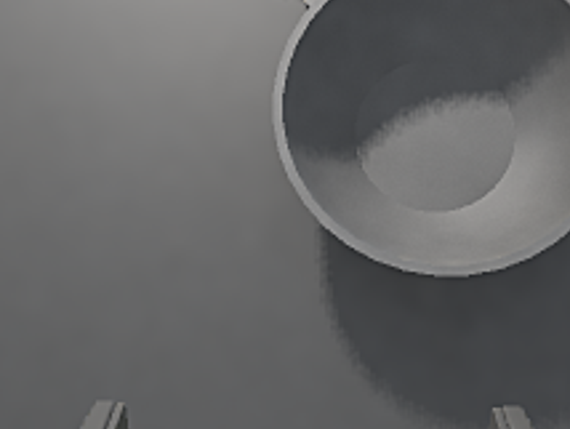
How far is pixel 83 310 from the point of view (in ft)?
0.827

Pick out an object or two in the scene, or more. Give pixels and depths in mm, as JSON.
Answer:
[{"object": "bowl", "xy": [448, 110], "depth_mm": 246}]

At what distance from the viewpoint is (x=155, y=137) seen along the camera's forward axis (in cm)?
26.1

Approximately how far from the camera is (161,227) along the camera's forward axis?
254 millimetres

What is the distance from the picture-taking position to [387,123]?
24.7cm

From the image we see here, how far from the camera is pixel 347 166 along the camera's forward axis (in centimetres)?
24.2
